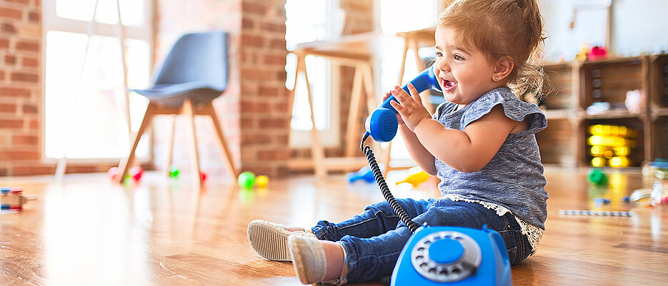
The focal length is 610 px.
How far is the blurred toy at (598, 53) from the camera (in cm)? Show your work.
Opposite edges: (587, 53), (607, 53)
Real span across the view ≈ 14.5 cm
Apparent span = 607 − 587 = 20 px
Depth = focal length × real span ÷ apparent span = 610 × 14.5 ÷ 20 = 442.2 cm
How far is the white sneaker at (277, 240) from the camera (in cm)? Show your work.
Opposite edges: (249, 223), (315, 237)
Real span across the view ≈ 11.8 cm
Apparent span = √((315 − 249)² + (237 − 223)²) = 67 px
Depth = focal length × real span ÷ apparent span = 610 × 11.8 ÷ 67 = 107.4 cm
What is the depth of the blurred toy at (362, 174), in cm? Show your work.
Opposite edges: (345, 177), (374, 177)
Real span across the view ≈ 13.5 cm
Apparent span = 374 − 345 = 29 px
Depth = focal length × real span ÷ apparent span = 610 × 13.5 ÷ 29 = 284.0 cm
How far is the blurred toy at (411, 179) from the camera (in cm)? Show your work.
Opposite edges: (397, 185), (417, 167)
Real span across the view ≈ 11.4 cm
Apparent span = √((417 − 397)² + (185 − 167)²) = 27 px
Depth = focal length × real span ÷ apparent span = 610 × 11.4 ÷ 27 = 257.6 cm
